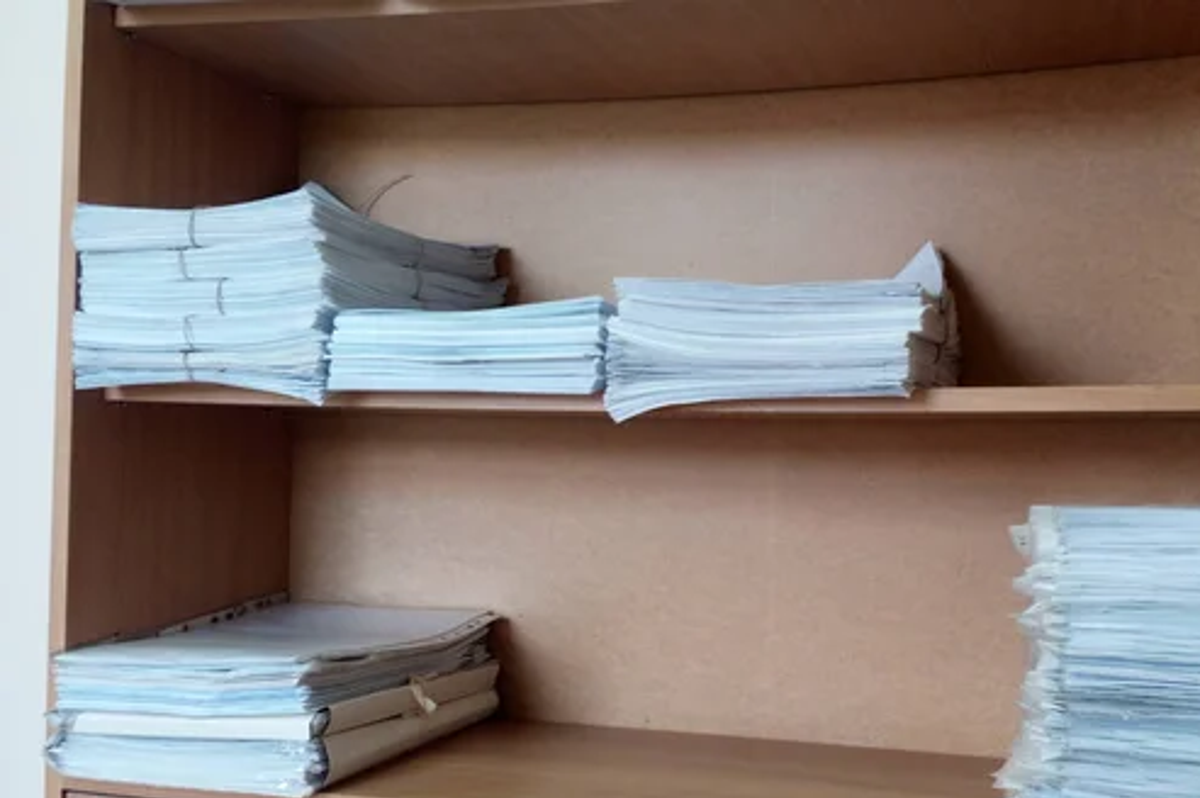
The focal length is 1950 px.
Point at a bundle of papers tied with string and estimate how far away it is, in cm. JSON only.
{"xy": [271, 697], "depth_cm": 146.3}
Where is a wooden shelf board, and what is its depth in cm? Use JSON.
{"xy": [926, 402], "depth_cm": 140.9}
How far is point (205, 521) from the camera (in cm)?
169.1
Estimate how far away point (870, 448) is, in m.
1.67
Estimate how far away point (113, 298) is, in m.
1.53
